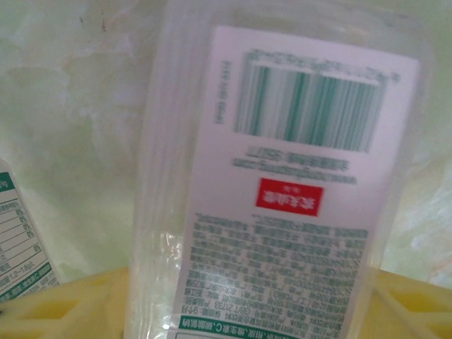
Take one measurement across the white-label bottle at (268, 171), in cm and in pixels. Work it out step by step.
Actual size ≈ 10.7 cm
Edge pixels: (140, 162), (403, 182)
Size in pixels = sqrt((403 - 140)^2 + (182 - 162)^2) = 264 px
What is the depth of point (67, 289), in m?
0.07
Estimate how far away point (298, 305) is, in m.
0.07
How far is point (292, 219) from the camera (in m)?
0.06
